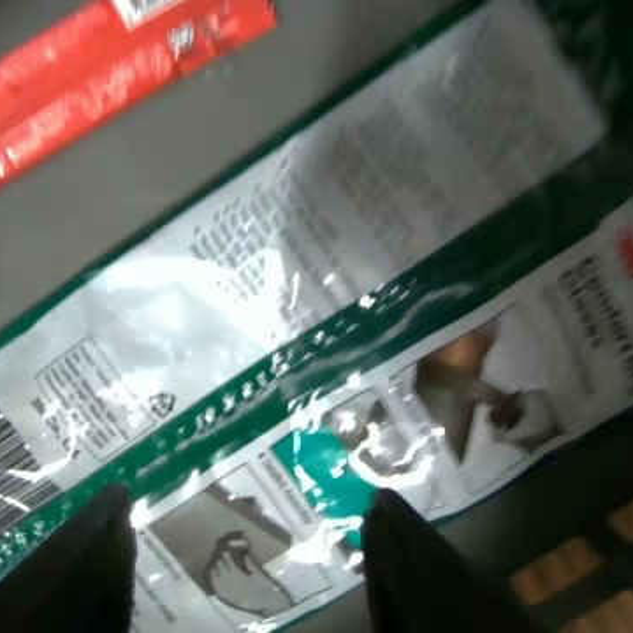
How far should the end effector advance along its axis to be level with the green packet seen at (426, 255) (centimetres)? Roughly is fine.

about 8 cm

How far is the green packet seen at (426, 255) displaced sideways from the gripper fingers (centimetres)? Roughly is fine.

5 cm to the right

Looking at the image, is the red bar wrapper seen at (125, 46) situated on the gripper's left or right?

left

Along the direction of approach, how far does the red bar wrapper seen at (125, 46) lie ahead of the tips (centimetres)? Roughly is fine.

about 11 cm

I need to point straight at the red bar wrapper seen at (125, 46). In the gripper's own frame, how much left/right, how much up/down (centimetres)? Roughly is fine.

4 cm to the left, 7 cm up

